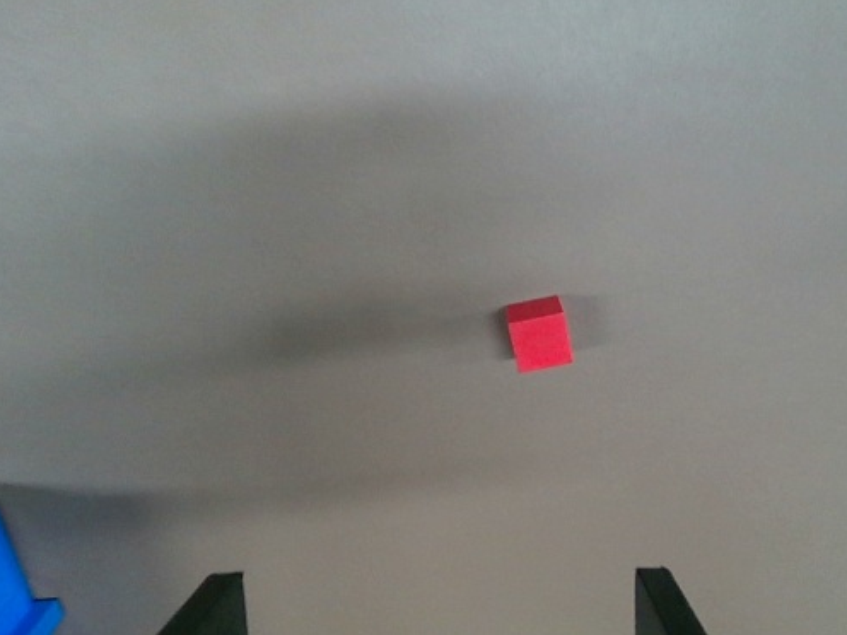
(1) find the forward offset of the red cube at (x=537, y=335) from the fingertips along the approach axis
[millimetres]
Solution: 251
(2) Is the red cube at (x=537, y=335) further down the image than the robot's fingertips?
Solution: no
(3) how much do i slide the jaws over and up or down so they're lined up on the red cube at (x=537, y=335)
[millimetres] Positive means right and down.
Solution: 45, -34
